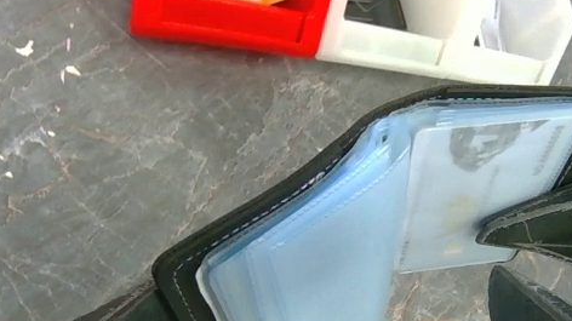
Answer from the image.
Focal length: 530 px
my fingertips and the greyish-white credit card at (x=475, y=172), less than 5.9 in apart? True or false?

true

